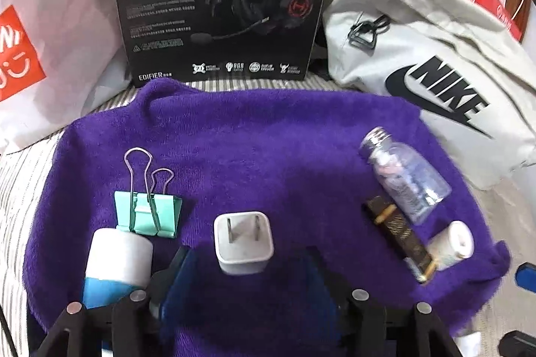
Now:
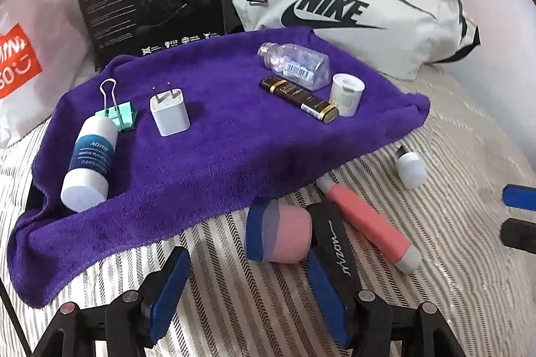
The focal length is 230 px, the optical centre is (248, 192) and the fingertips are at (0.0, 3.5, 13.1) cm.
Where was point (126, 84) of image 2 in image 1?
[167, 130]
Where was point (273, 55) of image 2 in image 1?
[384, 152]
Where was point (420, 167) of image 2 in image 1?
[477, 349]
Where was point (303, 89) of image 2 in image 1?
[409, 226]
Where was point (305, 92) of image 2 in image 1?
[412, 235]
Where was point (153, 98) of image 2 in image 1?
[223, 228]
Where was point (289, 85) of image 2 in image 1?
[398, 218]
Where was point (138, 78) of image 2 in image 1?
[186, 126]
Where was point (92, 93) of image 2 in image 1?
[113, 134]
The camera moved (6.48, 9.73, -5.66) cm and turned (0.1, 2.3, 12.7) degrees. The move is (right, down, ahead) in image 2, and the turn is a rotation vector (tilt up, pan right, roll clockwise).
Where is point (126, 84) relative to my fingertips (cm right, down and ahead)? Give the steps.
Match in image 1: (167, 130)
Lens distortion: too large to triangulate
Depth by eye ≈ 22.3 cm
Right of the camera ≈ -14.6 cm
Down from the camera ≈ -12.9 cm
From the fingertips = (right, down, depth) - fingertips = (-14.6, -12.9, 22.3) - (0.0, 3.5, 13.1) = (-14.6, -16.4, 9.2) cm
Is that point where the fingertips would close? no
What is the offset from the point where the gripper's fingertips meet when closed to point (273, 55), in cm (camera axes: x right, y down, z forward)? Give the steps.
Match in image 1: (384, 152)
Lens distortion: too large to triangulate
Depth by eye ≈ 21.3 cm
Right of the camera ≈ 2.7 cm
Down from the camera ≈ -14.6 cm
From the fingertips = (right, down, depth) - fingertips = (2.7, -14.6, 21.3) - (0.0, 3.5, 13.1) = (2.7, -18.1, 8.2) cm
Is that point where the fingertips would close? no
